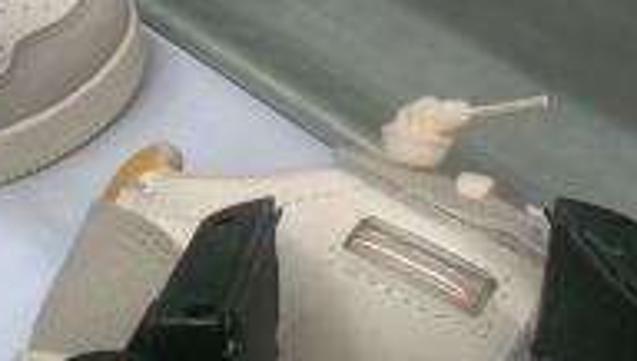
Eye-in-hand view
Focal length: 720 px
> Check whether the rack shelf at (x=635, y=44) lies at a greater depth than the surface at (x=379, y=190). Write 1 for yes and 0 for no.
1
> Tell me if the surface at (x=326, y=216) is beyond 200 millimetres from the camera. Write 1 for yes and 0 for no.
0
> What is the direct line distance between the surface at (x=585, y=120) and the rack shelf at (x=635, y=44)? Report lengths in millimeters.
51 millimetres.
